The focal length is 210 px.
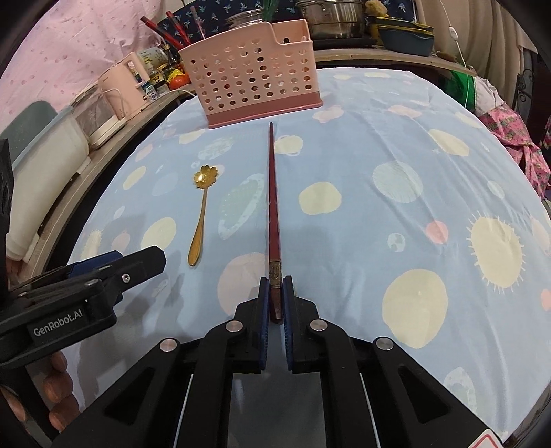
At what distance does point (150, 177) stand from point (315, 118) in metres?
0.24

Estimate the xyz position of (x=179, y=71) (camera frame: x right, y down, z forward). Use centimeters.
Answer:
(-49.5, -81.0, 77.1)

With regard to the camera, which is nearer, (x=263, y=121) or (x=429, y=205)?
(x=429, y=205)

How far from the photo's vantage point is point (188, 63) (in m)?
0.22

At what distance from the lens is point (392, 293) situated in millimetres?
110

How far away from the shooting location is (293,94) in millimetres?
262

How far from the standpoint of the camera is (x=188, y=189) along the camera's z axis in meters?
0.22

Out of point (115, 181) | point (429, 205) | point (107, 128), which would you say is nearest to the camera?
point (429, 205)

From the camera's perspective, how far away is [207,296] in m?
0.14

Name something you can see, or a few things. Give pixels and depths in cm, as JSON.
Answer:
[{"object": "flower-shaped bowl", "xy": [205, 177], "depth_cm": 21.1}, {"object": "dark red chopstick", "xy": [272, 203], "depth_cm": 16.6}, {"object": "pink perforated utensil basket", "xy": [249, 86], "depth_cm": 24.9}]

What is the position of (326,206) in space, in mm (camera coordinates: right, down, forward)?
(38, -19, 158)

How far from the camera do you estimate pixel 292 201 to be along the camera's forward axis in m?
0.17

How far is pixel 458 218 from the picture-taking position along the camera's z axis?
0.12m

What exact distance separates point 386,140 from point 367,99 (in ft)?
0.42

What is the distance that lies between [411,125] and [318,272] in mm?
215

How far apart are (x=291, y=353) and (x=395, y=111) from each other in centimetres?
30.0

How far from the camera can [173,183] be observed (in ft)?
0.77

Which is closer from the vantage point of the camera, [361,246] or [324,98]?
[361,246]
